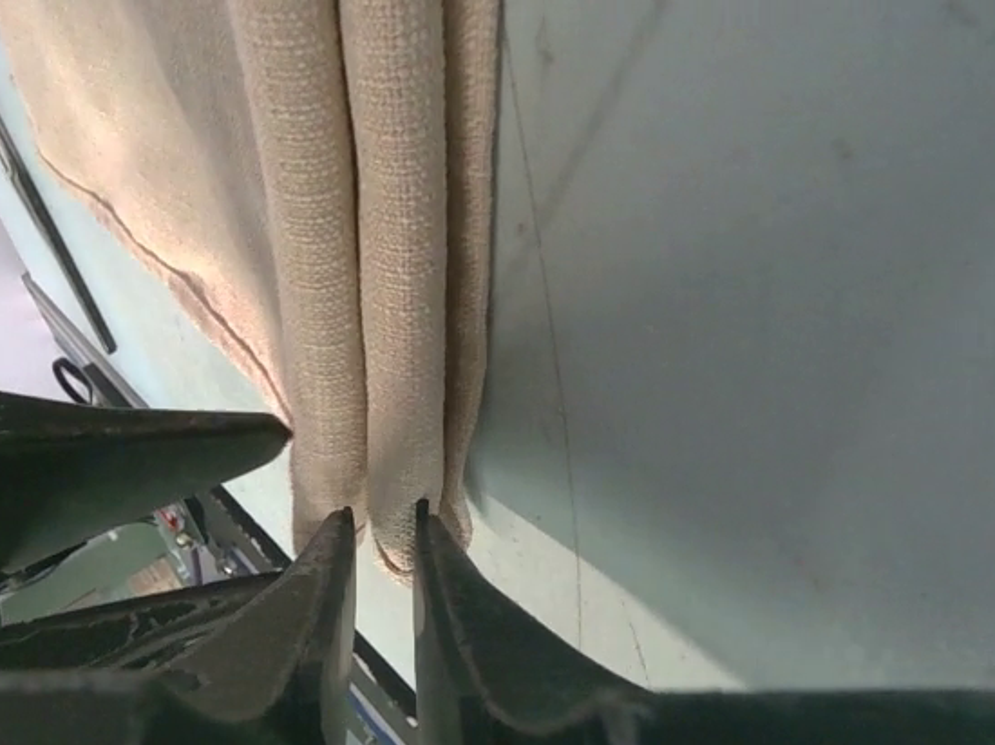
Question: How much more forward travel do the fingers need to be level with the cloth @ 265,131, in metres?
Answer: 0.019 m.

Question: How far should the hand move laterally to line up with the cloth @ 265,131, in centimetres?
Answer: 1.6 cm to the left.

